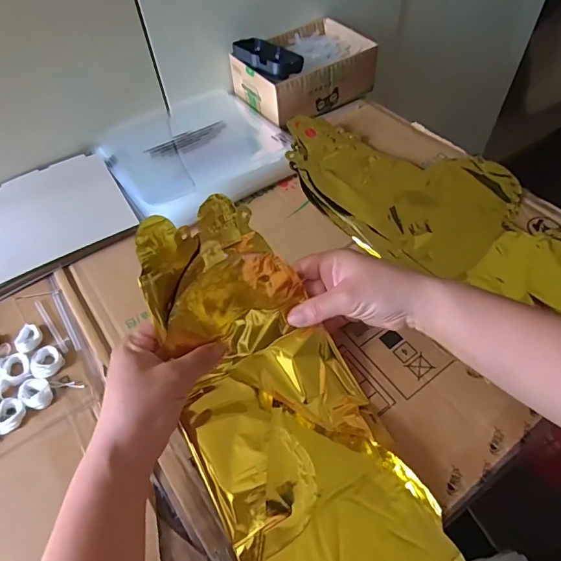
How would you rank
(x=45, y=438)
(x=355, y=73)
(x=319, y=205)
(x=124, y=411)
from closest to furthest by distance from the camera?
1. (x=124, y=411)
2. (x=45, y=438)
3. (x=319, y=205)
4. (x=355, y=73)

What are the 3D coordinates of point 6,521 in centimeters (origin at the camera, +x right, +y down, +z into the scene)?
(-21.6, 19.0, 33.3)

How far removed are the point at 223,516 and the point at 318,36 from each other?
2.269 feet

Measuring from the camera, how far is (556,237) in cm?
47.5

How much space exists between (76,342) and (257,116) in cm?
43.0

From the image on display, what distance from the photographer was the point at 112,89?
0.668 meters

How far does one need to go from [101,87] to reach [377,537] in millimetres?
703

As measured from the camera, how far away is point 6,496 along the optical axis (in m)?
0.345

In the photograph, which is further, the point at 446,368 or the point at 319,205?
the point at 319,205

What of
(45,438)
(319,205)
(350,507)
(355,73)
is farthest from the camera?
(355,73)

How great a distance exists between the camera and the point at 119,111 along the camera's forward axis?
0.665 metres

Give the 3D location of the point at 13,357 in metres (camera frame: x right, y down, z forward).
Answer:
(-0.262, 0.076, 0.413)

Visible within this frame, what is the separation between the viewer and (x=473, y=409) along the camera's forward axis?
371 mm

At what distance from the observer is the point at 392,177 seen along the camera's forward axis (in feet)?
1.782

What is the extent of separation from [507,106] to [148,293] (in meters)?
1.365

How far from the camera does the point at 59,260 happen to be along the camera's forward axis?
49.1 centimetres

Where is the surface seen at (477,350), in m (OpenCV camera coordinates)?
(0.153, 0.054, 0.327)

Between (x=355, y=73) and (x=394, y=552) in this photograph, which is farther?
(x=355, y=73)

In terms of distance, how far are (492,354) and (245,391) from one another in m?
0.202

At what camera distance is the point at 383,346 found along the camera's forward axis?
40.8cm

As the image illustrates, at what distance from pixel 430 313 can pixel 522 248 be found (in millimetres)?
197

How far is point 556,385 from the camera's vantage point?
0.297 metres
